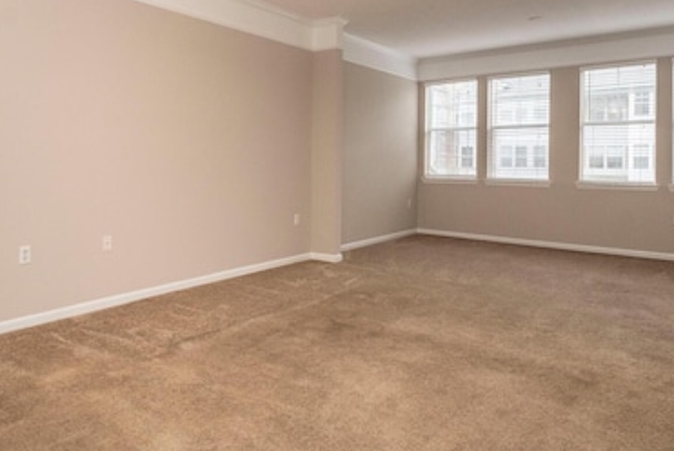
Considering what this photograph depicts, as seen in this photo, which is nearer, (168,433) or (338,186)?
(168,433)

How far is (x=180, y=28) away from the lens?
4.27 m

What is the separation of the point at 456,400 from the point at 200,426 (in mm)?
1257

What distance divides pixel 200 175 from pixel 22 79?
1.76m

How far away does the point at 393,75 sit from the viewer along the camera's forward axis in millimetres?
7564

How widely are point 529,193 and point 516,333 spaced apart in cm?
415

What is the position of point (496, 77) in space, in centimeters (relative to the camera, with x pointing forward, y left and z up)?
(761, -228, 218)

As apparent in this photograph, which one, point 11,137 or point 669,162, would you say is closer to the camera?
point 11,137

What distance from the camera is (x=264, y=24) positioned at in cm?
517

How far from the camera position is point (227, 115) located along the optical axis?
15.9 feet

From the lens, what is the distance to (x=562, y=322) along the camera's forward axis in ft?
13.5

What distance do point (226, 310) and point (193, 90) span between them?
197 cm

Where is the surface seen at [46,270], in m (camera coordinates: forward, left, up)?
(3.51, 2.08, -0.32)

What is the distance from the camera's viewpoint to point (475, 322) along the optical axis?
402 cm

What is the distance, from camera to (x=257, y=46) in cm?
512

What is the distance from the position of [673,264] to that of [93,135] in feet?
21.0

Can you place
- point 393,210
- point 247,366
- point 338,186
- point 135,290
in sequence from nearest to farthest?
point 247,366, point 135,290, point 338,186, point 393,210

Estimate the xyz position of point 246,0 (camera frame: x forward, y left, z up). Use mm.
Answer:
(4846, 909, 2231)

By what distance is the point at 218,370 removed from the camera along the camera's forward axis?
2.95 metres

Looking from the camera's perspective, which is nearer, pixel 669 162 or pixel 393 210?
pixel 669 162

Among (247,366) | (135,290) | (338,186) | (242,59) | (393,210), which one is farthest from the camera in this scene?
(393,210)

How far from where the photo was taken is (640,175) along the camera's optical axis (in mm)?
6820

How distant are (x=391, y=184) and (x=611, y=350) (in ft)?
14.7
